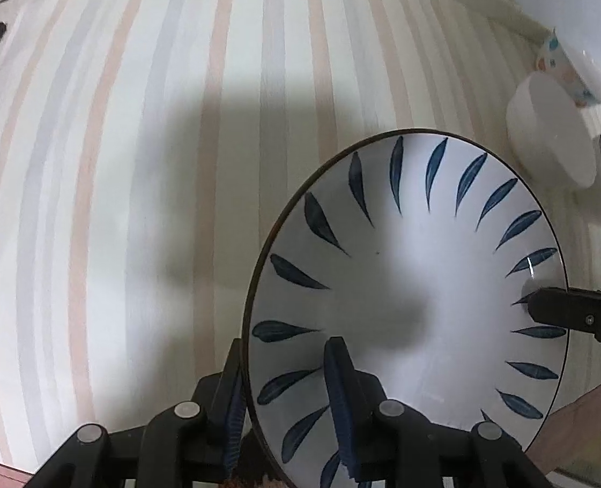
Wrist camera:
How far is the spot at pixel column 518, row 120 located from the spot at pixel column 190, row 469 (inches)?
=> 13.4 inches
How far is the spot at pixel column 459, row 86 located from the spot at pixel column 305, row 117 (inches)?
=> 6.6 inches
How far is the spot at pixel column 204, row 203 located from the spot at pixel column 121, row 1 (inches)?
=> 8.9 inches
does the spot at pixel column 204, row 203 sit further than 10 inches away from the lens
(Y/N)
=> N
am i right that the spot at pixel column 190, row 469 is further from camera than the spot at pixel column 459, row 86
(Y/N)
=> N
